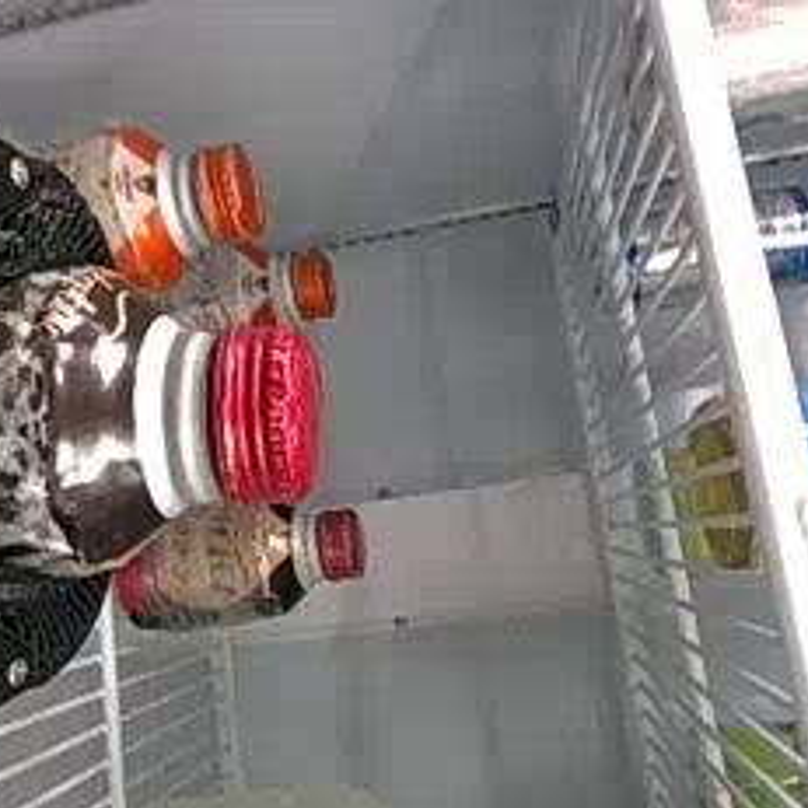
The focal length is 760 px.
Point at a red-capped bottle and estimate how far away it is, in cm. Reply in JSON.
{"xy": [176, 204], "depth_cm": 29.0}
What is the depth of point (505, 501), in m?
0.530
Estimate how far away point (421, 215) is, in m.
0.536
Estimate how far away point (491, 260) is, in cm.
55.9
